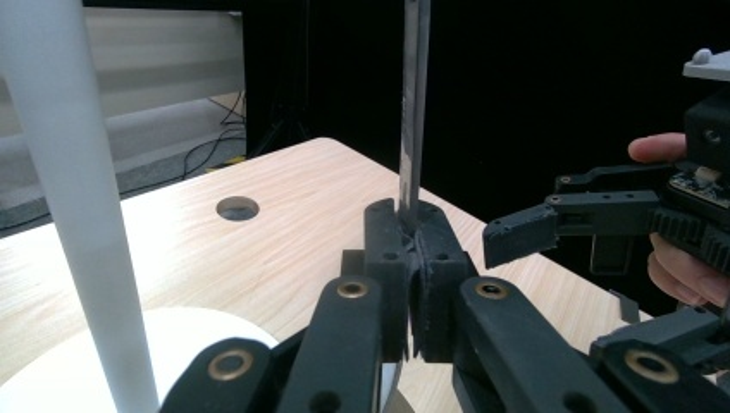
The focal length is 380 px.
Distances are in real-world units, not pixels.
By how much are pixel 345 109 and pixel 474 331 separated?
52.35 inches

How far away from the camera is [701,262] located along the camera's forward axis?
174 mm

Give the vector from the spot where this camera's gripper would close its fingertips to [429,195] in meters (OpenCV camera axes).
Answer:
(0.089, -0.025, 0.459)

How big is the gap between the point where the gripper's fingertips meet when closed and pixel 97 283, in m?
0.110

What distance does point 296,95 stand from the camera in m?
1.413

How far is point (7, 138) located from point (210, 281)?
5.075 ft

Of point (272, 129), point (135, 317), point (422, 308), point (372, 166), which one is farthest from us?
point (272, 129)

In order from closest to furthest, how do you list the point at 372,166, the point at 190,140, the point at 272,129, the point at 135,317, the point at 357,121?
1. the point at 135,317
2. the point at 372,166
3. the point at 357,121
4. the point at 272,129
5. the point at 190,140

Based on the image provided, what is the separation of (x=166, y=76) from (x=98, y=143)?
5.080 feet

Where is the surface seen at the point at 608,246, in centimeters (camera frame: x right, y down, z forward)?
(13.0, 2.1, 19.9)

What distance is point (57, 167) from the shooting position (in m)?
0.106

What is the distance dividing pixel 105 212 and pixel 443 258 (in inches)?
4.32

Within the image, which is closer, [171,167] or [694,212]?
[694,212]

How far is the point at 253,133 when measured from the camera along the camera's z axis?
1.442m

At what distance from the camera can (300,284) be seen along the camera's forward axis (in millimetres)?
374

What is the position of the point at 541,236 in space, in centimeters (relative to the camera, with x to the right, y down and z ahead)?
(8.9, 1.5, 18.9)

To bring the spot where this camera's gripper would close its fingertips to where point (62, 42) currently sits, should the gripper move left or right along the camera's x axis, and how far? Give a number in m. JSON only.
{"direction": "left", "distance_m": 0.085}

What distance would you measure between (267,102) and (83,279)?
4.492ft

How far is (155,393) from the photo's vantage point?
197 millimetres

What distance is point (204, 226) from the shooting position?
412mm

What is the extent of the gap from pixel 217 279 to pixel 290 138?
1.220 m

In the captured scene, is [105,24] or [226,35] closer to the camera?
[105,24]

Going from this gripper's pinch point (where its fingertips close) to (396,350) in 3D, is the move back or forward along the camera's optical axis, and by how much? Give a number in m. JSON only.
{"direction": "back", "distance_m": 0.031}

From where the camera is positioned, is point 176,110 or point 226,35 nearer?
point 226,35

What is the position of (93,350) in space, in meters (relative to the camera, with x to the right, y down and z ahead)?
(-0.196, 0.104, 0.268)

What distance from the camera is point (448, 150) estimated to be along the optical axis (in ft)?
3.603

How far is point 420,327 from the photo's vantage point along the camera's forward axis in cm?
8.5
